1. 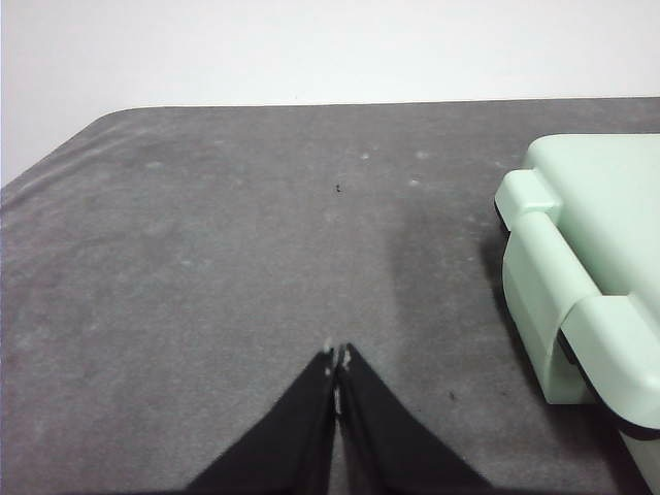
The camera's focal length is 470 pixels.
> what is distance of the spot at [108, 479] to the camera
220 millimeters
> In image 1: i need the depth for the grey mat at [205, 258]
368 millimeters
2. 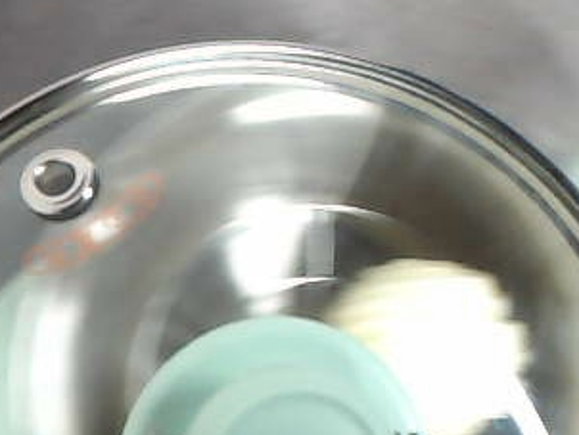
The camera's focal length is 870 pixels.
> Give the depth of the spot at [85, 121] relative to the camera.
161 millimeters
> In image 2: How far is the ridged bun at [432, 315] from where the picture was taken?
169 millimeters
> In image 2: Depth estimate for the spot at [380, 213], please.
173 millimeters
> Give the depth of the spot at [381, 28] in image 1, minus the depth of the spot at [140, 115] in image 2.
463 millimeters
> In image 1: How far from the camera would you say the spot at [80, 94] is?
686 millimeters
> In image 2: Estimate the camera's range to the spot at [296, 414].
110 millimeters
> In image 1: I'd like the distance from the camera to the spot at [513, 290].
276 millimeters
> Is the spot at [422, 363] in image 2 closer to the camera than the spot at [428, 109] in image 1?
Yes
